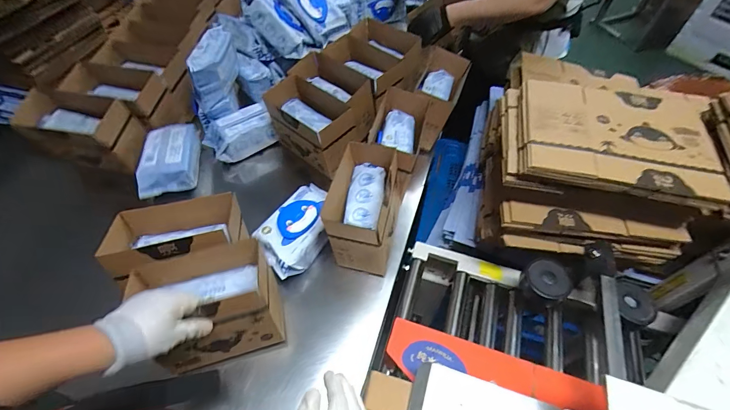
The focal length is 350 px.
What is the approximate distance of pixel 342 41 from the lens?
0.91 m

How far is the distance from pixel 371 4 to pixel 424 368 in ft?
3.83

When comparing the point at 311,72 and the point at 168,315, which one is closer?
the point at 168,315

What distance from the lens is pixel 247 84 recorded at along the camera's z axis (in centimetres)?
95.0

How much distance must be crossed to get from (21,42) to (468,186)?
1.31 meters

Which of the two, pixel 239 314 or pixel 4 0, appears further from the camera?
pixel 4 0

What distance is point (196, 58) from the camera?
77.7 cm

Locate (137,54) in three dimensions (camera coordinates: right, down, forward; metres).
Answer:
(-0.585, -0.388, 0.896)

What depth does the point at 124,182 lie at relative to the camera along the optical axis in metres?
0.87

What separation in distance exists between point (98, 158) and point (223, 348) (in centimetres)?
56.1

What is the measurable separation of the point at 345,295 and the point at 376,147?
0.30 meters

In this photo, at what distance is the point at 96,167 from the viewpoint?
83.3cm

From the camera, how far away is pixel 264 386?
605 mm

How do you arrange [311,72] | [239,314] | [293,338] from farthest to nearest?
[311,72] > [293,338] > [239,314]

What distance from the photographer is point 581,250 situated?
60.3 cm

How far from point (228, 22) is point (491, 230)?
88.6 centimetres

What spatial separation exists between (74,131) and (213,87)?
290mm

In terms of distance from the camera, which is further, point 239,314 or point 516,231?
point 516,231

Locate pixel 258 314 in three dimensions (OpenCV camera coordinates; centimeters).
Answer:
(-16.0, 16.4, 52.1)

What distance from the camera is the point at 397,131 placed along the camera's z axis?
2.537 ft

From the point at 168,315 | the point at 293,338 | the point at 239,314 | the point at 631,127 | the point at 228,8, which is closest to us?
the point at 168,315

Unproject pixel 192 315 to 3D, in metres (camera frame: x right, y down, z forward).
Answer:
(-0.237, 0.152, 0.480)

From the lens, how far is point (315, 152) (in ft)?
2.54
